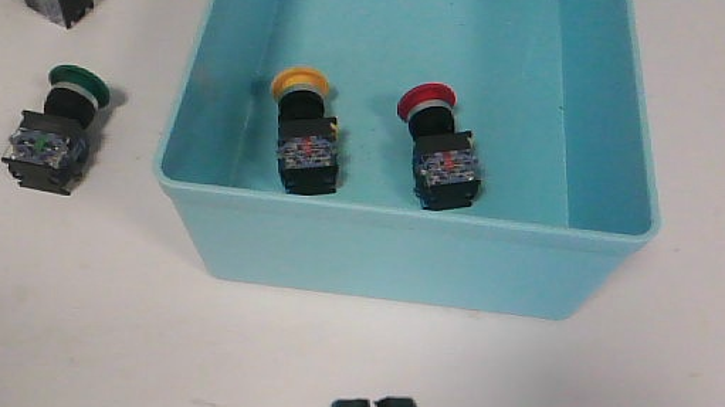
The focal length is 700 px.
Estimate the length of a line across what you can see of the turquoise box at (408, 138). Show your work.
Real span ~ 23.6 cm
Edges: (163, 138), (647, 138)
Span in pixels = 647 - 163 = 484 px
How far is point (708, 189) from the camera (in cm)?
46.4
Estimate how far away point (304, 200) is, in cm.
31.8
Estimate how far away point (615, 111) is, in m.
0.39
